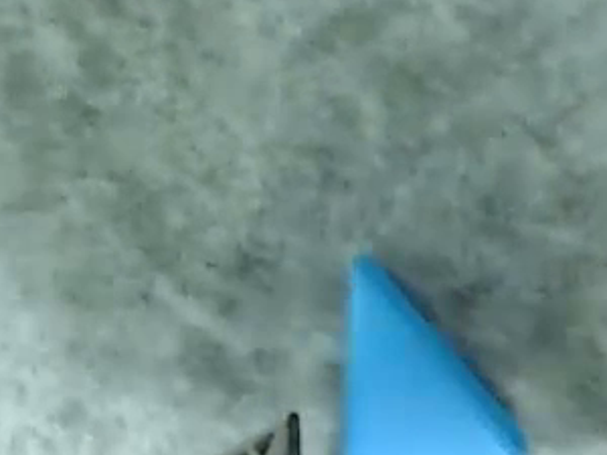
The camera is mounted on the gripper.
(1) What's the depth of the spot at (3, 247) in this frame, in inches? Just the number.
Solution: 4.9
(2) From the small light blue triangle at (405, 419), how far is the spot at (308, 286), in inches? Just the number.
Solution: 0.9
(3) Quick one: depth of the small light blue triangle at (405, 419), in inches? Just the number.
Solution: 4.8
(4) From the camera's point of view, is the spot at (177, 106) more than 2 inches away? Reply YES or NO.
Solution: YES
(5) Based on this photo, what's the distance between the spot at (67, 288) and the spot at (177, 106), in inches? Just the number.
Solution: 1.2
